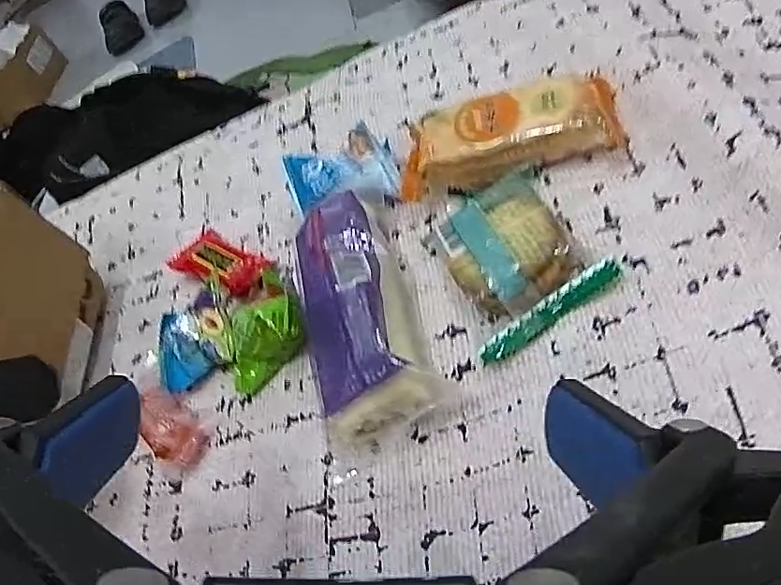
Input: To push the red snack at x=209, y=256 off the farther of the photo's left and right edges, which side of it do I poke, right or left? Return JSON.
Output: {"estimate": "left"}
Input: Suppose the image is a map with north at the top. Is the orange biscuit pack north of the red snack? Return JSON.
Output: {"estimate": "yes"}
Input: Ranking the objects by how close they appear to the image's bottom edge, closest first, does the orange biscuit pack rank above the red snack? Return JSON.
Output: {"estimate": "no"}
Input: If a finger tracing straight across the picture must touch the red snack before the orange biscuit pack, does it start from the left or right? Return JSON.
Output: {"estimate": "left"}
